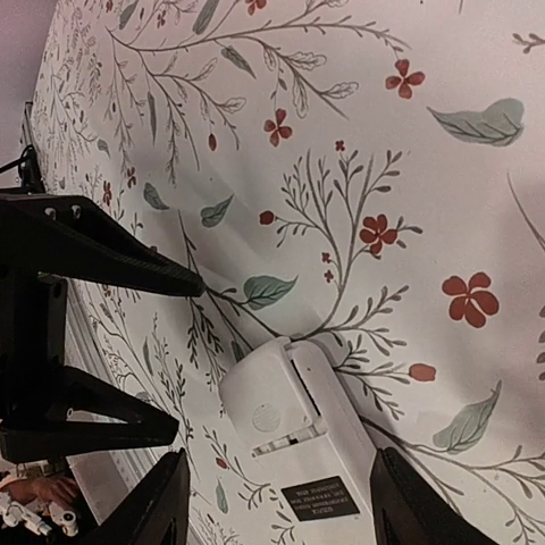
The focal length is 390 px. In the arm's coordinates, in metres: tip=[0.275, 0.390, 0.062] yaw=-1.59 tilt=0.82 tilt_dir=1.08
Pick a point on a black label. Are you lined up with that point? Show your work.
Black label: pixel (324, 499)
Going straight down, the gripper lands at: (375, 408)
Offset right in the picture ≈ -0.009 m
Offset up in the picture ≈ -0.036 m
Picture right, in the arm's axes = (cos(yaw), sin(yaw)) = (cos(-1.59), sin(-1.59)) = (-0.019, -1.000)
Picture up, in the arm's axes = (-sin(yaw), cos(yaw)) = (1.000, -0.019)
Move = offset right · picture right + offset up · picture up = -0.009 · (-0.019, -1.000) + (-0.036) · (1.000, -0.019) = (-0.036, 0.010) m
Goal = tip + move = (0.275, 0.390) + (-0.036, 0.010) = (0.239, 0.400) m
Length of the move = √((-0.036)² + 0.010²) = 0.037 m
Lined up (within 0.02 m)? 0.037 ≥ 0.02, so no
